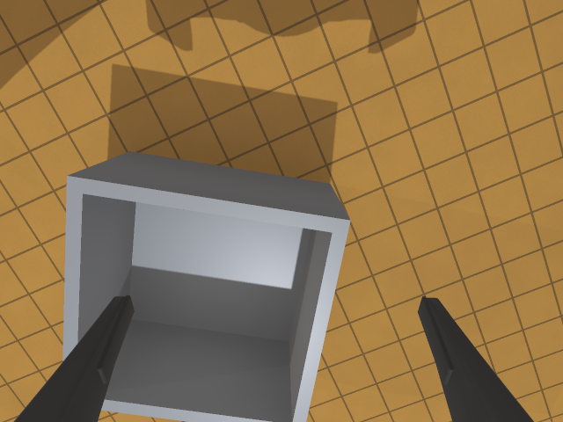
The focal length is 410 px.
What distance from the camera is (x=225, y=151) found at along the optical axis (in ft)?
0.73

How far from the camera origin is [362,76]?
0.21 metres

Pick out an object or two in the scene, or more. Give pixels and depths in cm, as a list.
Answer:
- bin [204, 284]: 23.9 cm

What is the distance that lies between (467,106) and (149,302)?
0.679 feet

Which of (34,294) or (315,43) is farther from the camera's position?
(34,294)

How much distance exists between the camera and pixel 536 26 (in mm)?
205

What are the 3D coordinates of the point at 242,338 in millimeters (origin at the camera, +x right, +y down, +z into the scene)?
(-23, 76, 245)

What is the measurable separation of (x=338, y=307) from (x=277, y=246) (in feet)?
0.18

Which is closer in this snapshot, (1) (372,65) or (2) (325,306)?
(2) (325,306)

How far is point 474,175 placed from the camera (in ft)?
0.74

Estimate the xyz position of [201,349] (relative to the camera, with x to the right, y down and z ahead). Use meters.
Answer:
(-0.045, 0.077, 0.229)

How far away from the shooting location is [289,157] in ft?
0.73

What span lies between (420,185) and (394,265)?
0.159 ft

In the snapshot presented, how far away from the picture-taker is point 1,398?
0.26 m

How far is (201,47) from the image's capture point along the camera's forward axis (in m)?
0.21

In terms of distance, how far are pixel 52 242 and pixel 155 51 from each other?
122mm

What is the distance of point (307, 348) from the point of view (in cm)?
17.8

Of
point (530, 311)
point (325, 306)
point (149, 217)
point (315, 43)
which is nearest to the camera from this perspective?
point (325, 306)
